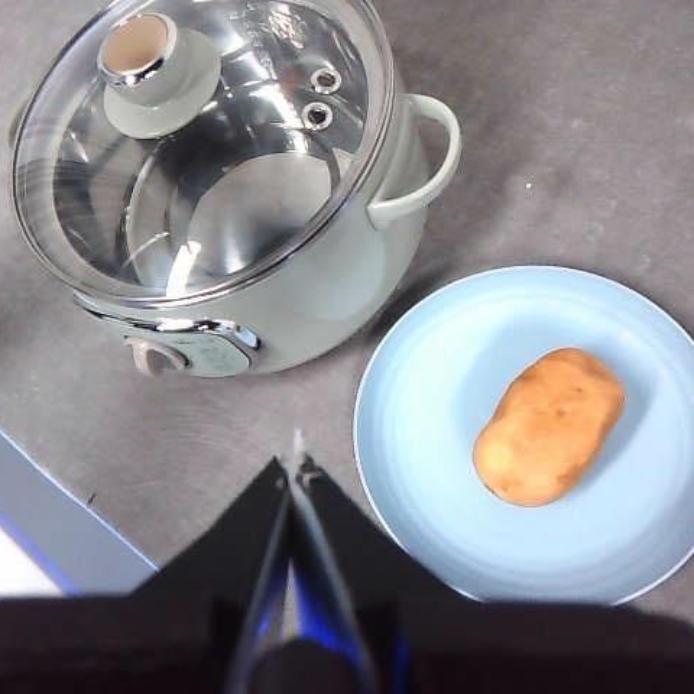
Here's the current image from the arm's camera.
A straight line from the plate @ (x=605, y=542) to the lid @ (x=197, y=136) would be 380 mm long.
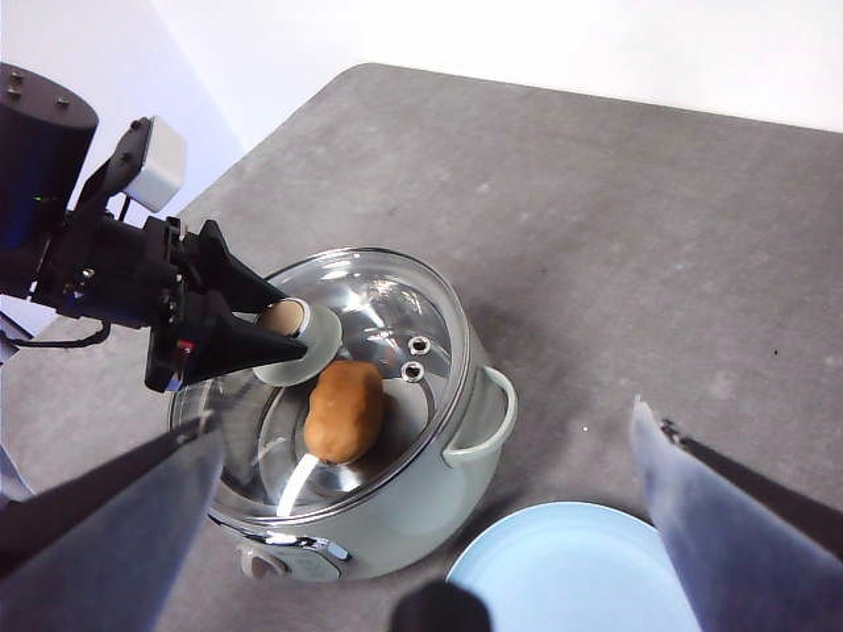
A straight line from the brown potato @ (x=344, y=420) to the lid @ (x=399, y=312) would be 110 mm long.
